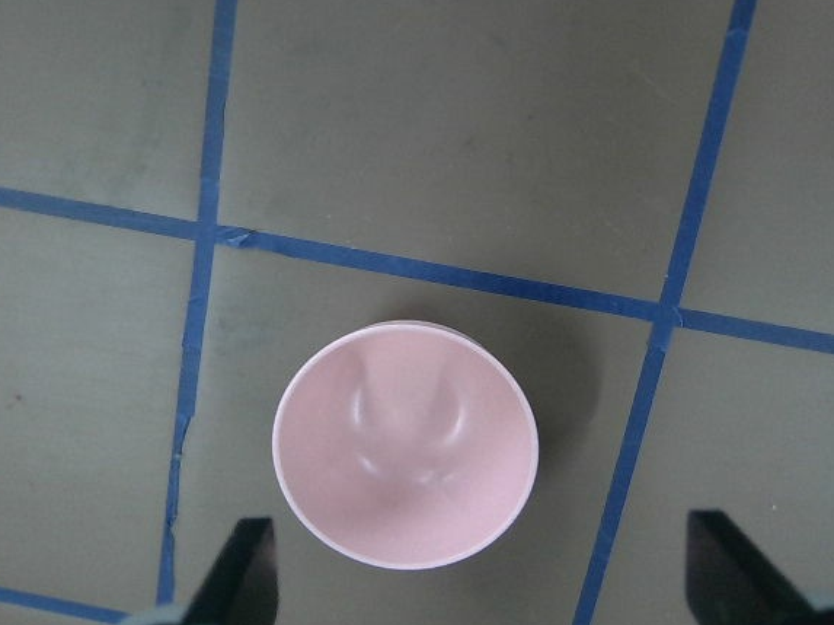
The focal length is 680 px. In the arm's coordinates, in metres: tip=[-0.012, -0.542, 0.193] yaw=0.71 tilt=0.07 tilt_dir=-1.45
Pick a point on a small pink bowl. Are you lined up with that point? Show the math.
Small pink bowl: at (405, 445)
Going straight down, the gripper lands at: (468, 350)
Offset right in the picture ≈ -0.034 m
Offset up in the picture ≈ -0.056 m
Picture right, in the arm's axes = (cos(yaw), sin(yaw)) = (cos(0.71), sin(0.71)) = (0.758, 0.652)
Picture up, in the arm's axes = (-sin(yaw), cos(yaw)) = (-0.652, 0.758)
Move = offset right × picture right + offset up × picture up = -0.034 × (0.758, 0.652) + (-0.056) × (-0.652, 0.758) = (0.011, -0.065) m
New position = tip + move = (-0.012, -0.542) + (0.011, -0.065) = (-0.001, -0.607) m
Distance to move = √(0.011² + (-0.065)²) = 0.066 m
Lined up (within 0.02 m)? 0.066 ≥ 0.02, so no
